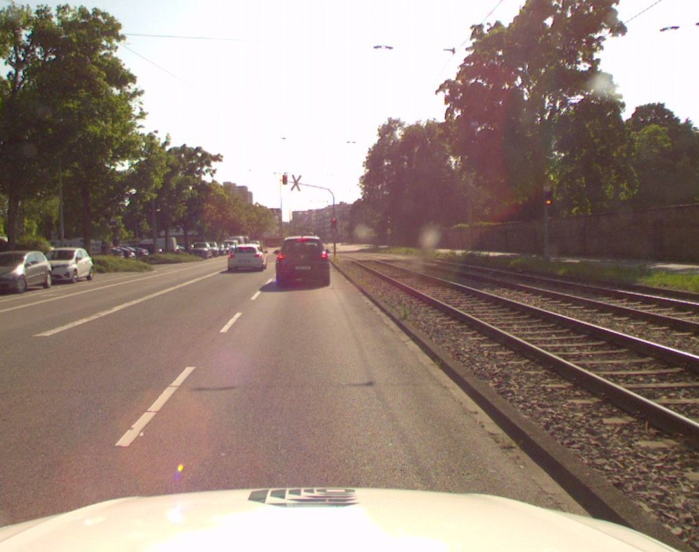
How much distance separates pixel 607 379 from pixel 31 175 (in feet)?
83.4

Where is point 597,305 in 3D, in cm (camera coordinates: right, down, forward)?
(498, 57, 1396)

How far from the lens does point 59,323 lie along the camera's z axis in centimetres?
1193

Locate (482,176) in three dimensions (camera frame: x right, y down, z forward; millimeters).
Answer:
(8329, -6438, 42966)

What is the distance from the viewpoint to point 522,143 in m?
40.8

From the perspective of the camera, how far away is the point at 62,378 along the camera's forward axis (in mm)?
6997

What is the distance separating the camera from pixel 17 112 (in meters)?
27.6

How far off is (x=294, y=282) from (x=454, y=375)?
1611 centimetres

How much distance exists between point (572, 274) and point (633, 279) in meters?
3.43

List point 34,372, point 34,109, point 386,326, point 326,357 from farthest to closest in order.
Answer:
point 34,109 > point 386,326 > point 326,357 > point 34,372

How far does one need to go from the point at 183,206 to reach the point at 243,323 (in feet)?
164

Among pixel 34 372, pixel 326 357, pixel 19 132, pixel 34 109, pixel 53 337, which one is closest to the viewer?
pixel 34 372

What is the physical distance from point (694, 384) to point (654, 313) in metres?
4.85

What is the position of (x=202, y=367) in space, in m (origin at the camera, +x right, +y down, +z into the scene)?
(-1.78, 1.07, 7.66)

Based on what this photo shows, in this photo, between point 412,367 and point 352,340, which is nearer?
point 412,367

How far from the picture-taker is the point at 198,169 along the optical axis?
69063 mm

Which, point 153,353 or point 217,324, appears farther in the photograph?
point 217,324

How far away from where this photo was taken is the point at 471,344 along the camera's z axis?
943 cm

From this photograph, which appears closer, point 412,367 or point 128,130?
point 412,367

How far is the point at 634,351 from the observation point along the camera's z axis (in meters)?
8.98

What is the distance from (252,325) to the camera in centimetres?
1155

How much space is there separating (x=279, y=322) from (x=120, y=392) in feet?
17.8

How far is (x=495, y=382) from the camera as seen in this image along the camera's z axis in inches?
268
